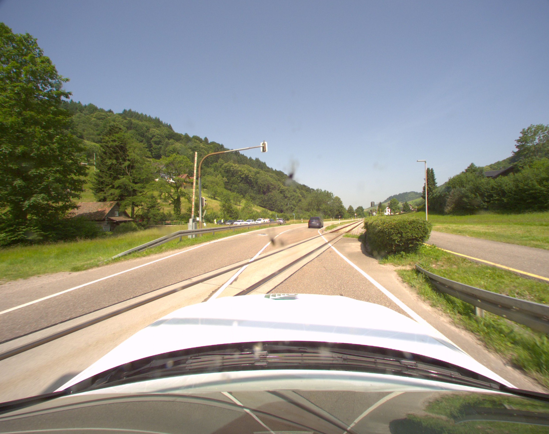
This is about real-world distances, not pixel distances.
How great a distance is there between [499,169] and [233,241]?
299 feet

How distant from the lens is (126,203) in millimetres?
43616

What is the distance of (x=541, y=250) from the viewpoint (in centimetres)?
605

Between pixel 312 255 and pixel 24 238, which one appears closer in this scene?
pixel 312 255

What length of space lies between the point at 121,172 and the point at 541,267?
6388cm

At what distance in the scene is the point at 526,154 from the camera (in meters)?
54.5

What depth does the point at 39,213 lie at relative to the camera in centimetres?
1937

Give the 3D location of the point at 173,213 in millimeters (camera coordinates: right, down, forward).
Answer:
(-37045, -890, 72365)

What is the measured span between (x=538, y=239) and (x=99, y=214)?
5624 centimetres

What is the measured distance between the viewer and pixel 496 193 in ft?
166

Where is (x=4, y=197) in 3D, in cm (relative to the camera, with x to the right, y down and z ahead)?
(-2238, -148, 1678)

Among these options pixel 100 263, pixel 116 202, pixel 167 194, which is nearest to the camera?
pixel 100 263

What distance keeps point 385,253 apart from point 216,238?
10.0 m

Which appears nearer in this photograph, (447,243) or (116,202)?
(447,243)

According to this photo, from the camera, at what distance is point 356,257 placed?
7147mm

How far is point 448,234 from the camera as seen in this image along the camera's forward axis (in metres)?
11.0

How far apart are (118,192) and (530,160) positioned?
99.9 metres

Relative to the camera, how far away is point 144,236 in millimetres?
25111

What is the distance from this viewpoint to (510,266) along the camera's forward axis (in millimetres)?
4666

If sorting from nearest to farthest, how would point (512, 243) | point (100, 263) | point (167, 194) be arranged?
point (100, 263) < point (512, 243) < point (167, 194)

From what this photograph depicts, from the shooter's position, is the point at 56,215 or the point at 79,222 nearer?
the point at 56,215

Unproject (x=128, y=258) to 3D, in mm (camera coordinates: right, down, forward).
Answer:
(-5340, 1493, 7337)

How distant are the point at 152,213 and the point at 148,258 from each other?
46.0 m
